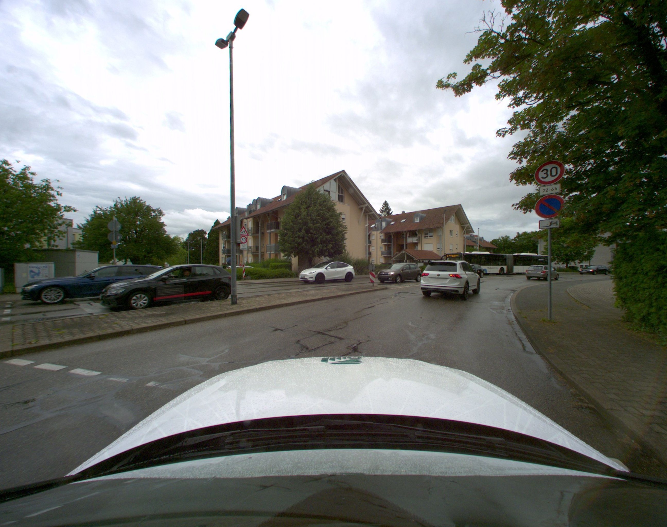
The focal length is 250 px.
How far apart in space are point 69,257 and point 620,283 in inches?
959

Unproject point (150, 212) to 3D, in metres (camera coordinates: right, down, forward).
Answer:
(-25.80, -6.77, 34.36)

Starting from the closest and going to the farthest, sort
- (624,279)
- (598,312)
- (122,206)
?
(624,279) → (598,312) → (122,206)

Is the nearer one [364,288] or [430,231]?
[364,288]

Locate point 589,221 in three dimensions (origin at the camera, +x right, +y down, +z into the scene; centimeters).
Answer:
(633, -100, 629)

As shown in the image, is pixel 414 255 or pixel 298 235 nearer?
pixel 298 235

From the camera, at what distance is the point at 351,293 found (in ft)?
37.7

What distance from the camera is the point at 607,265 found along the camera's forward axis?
605cm

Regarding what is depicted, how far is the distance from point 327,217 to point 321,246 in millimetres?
3107

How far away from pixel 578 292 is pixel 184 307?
17965 millimetres

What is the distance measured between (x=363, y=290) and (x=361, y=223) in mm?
24818

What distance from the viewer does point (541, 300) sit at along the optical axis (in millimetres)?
10472

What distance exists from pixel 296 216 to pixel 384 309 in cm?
1823

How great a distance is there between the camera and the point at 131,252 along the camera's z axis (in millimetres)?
31663

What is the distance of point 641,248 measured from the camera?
4.85 metres

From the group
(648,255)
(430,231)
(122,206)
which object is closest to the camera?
(648,255)

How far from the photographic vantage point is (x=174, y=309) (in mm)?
7139

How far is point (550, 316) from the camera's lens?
695 centimetres

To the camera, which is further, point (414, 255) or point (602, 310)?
point (414, 255)

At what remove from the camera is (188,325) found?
579 centimetres

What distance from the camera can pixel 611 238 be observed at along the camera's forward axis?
23.1 ft

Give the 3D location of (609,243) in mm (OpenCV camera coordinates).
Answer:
(8002, -534, 7357)

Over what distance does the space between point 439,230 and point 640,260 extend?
45.6m
